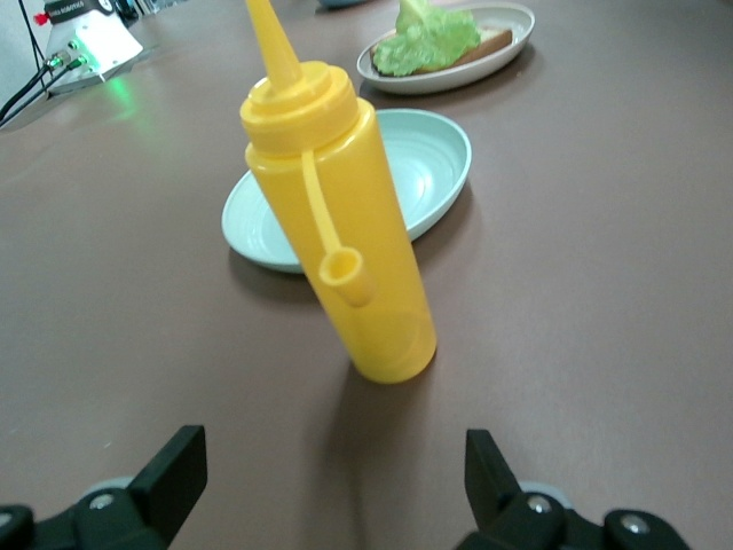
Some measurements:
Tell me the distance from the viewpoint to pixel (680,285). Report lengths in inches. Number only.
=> 9
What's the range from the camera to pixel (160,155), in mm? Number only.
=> 553
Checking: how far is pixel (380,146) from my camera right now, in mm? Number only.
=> 151
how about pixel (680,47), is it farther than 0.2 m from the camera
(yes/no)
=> Yes.
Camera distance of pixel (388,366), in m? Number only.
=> 0.21
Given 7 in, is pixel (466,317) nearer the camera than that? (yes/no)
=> No.
